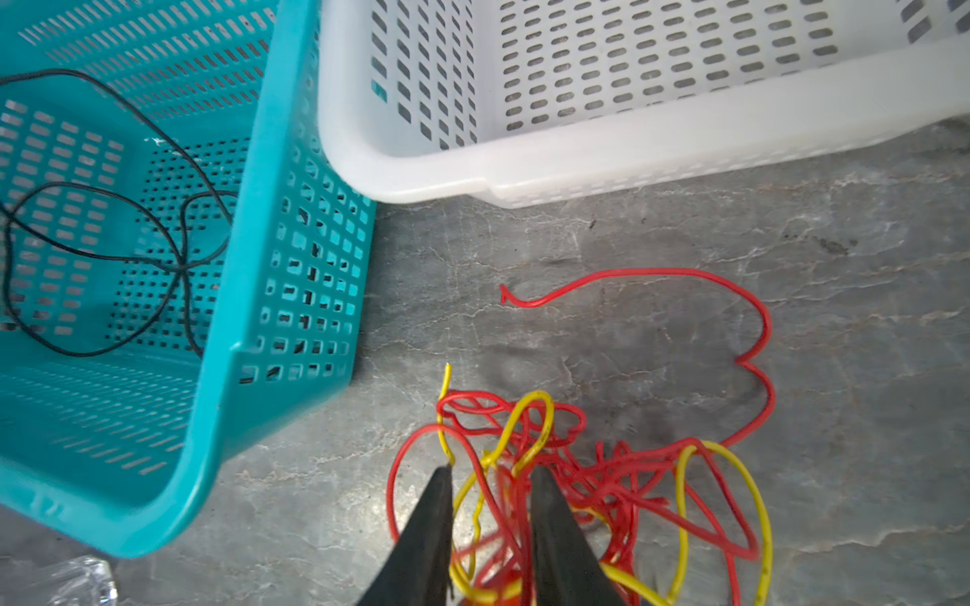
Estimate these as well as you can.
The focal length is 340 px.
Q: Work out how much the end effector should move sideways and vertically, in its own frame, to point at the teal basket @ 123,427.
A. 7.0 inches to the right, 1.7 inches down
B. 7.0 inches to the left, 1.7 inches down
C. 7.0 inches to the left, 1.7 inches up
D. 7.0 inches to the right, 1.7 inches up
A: B. 7.0 inches to the left, 1.7 inches down
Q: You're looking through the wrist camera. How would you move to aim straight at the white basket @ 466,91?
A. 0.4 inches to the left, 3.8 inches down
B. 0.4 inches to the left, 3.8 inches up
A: B. 0.4 inches to the left, 3.8 inches up
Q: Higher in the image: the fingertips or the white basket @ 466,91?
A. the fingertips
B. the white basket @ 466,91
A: B. the white basket @ 466,91
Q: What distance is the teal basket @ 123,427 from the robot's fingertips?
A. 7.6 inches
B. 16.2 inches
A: A. 7.6 inches
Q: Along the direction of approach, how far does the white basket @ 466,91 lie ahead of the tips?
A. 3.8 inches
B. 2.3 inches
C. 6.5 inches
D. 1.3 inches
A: C. 6.5 inches
